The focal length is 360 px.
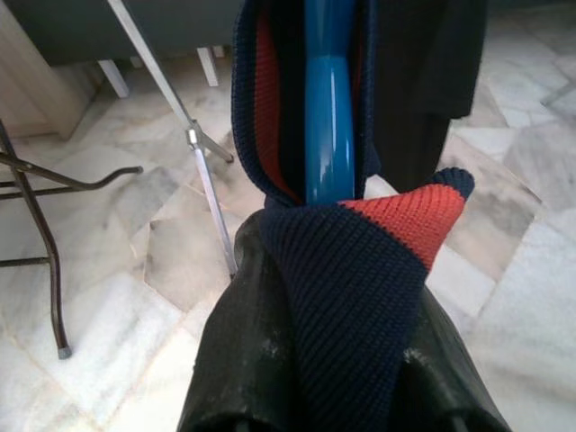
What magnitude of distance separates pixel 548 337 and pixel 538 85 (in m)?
0.862

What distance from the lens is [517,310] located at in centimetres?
77.7

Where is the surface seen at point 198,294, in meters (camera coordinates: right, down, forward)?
(-0.211, 0.189, 0.867)

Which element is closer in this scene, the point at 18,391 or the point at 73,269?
the point at 18,391

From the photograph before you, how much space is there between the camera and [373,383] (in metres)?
0.053

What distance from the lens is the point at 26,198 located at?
2.591 feet

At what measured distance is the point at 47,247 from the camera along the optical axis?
0.824m

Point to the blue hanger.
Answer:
(326, 126)

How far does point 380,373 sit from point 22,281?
118.5cm

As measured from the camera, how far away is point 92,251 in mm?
993

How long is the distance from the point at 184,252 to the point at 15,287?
469mm

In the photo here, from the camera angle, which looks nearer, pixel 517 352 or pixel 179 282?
pixel 517 352

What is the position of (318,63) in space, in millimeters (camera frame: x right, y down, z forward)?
(7, -32, 77)

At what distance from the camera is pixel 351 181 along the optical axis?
0.073m

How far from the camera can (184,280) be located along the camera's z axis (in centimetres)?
89.5

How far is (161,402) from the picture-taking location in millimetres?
745

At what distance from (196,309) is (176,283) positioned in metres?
0.092

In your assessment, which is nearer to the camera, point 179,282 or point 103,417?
point 103,417
